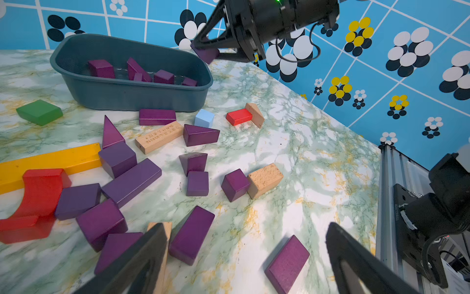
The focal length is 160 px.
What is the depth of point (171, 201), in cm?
22.2
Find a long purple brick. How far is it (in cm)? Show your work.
Pixel: (192, 234)
Edge pixels: (180, 229), (203, 240)
Span in pixels = √((203 − 180)² + (240 − 229)²) = 25 px
True span ≈ 2.9 cm
Distance = focal length × true span ÷ span in pixels = 160 × 2.9 ÷ 25 = 18.6 cm
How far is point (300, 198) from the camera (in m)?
0.299
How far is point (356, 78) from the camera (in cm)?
58.6
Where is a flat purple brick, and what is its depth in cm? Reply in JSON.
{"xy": [287, 262], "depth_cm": 20.3}
